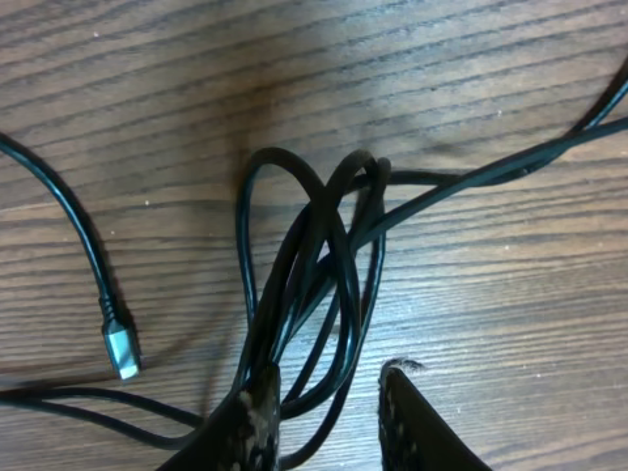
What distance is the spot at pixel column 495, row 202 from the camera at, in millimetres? The spot at pixel column 495, row 202 sits about 165 millimetres away.
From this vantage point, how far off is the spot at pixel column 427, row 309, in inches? It's about 7.3 inches away.
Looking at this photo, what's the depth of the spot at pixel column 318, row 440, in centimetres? Close to 21.4 centimetres.
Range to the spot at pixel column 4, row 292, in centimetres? Approximately 18.1 centimetres.
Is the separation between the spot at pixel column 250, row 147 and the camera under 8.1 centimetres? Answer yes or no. no
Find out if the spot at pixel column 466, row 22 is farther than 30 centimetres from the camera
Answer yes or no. no
